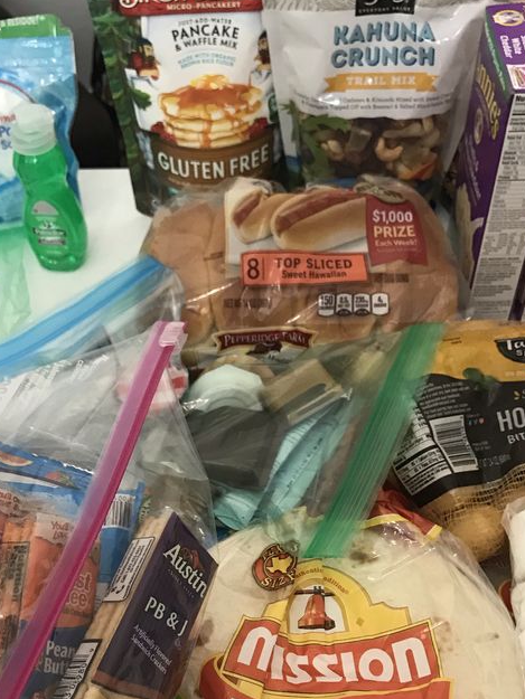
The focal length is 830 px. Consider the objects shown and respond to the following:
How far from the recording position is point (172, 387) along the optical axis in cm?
66

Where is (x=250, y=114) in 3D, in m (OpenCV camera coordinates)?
(-0.01, -0.24, 0.88)

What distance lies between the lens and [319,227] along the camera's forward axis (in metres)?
0.79

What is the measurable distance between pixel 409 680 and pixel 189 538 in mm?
177

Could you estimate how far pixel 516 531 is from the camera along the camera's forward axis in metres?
0.59

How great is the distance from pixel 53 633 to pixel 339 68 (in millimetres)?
607

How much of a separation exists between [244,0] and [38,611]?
62cm

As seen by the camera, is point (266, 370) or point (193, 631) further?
point (266, 370)

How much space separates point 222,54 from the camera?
0.84 meters

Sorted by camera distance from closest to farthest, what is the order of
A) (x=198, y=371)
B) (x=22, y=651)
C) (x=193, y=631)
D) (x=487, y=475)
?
(x=22, y=651), (x=193, y=631), (x=487, y=475), (x=198, y=371)

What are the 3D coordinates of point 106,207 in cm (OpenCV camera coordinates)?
(-19, -17, 100)

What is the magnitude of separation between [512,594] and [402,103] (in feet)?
1.58

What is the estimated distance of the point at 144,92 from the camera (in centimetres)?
86

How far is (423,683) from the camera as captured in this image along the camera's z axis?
0.52 meters

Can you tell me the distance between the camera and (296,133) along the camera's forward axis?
2.94 ft

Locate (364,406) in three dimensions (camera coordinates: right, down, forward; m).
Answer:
(0.08, 0.05, 0.69)

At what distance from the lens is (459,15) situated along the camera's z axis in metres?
0.80

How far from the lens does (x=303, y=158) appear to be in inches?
35.6

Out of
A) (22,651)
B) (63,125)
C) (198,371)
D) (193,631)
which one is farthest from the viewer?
(63,125)

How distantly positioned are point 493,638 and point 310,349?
30 cm

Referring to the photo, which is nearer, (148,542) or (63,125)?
(148,542)

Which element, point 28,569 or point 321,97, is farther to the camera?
point 321,97

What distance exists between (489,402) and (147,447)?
0.28 meters
